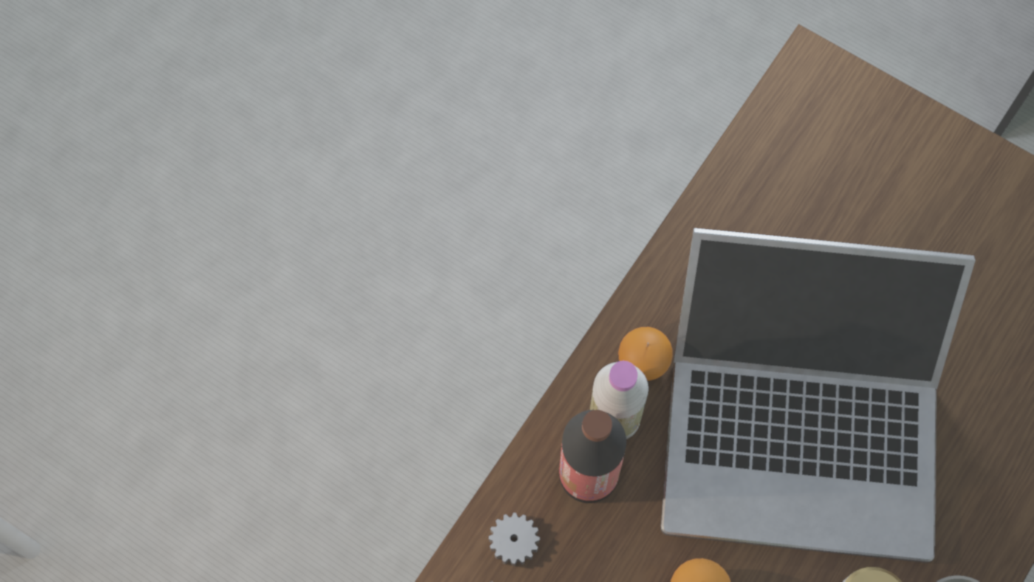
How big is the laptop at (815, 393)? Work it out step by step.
Actual size ≈ 34.6 cm
Edge pixels: (799, 549), (831, 241)
Apparent size = √((831 - 799)² + (549 - 241)²) = 310 px
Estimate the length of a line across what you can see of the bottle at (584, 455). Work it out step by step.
Actual size ≈ 6.4 cm
Edge pixels: (561, 453), (622, 459)
Apparent size = √((622 - 561)² + (459 - 453)²) = 61 px
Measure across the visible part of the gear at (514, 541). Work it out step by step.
Actual size ≈ 5.7 cm
Edge pixels: (514, 513), (514, 565)
Apparent size = 565 - 513 = 52 px
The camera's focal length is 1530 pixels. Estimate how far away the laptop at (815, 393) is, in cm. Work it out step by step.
Depth = focal length × actual size / apparent size = 1530 × 34.6 / 310 = 170.8 cm
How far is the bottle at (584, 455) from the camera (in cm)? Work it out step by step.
Depth = focal length × actual size / apparent size = 1530 × 6.4 / 61 = 160.5 cm
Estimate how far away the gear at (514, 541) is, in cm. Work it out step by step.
Depth = focal length × actual size / apparent size = 1530 × 5.7 / 52 = 167.7 cm
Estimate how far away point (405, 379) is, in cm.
246.1
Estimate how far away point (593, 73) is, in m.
2.655
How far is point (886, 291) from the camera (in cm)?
169.3
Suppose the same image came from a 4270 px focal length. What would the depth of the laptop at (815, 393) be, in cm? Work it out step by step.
Depth = focal length × actual size / apparent size = 4270 × 34.6 / 310 = 476.6 cm
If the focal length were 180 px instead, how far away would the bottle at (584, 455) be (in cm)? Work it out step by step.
Depth = focal length × actual size / apparent size = 180 × 6.4 / 61 = 18.9 cm
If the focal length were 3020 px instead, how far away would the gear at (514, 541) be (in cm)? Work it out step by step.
Depth = focal length × actual size / apparent size = 3020 × 5.7 / 52 = 331.0 cm
